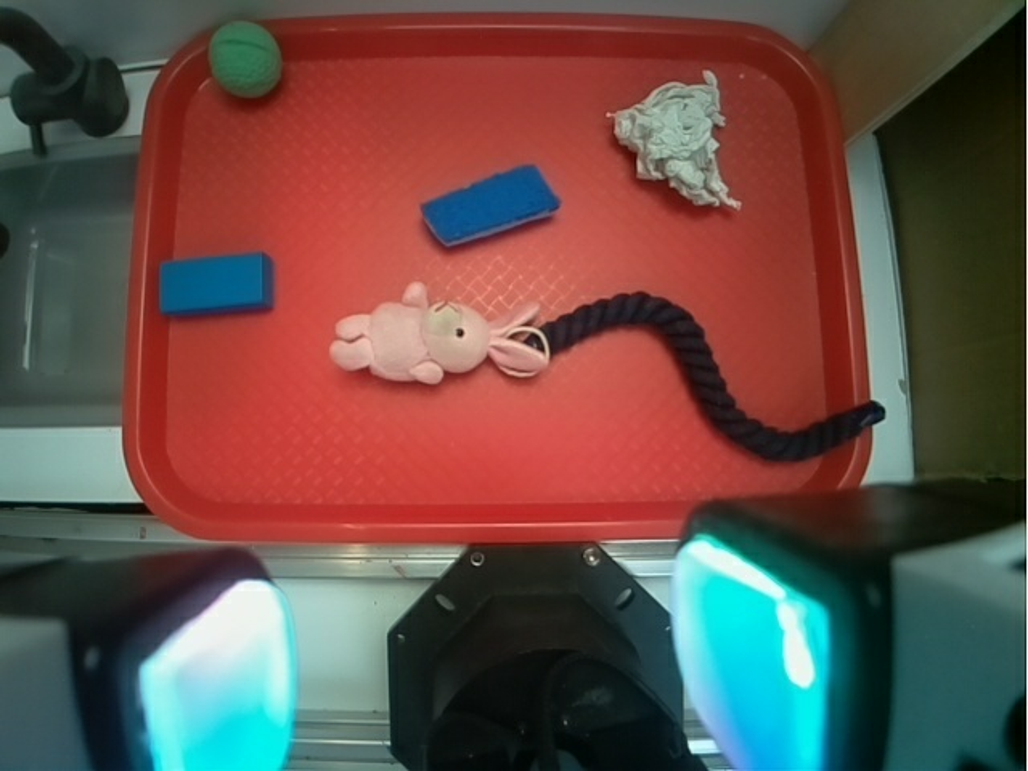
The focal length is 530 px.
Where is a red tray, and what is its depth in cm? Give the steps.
Position in the image: (484, 481)
Opposite edges: (132, 278), (858, 278)
Apparent size = 858 − 132 = 726 px
Actual size ≈ 40.2 cm
Depth = focal length × actual size ÷ apparent size = 530 × 40.2 ÷ 726 = 29.3 cm
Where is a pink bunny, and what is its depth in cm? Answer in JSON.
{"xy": [420, 339], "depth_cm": 25.9}
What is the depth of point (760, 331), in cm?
29.6
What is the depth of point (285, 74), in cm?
30.1
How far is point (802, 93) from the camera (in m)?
0.301
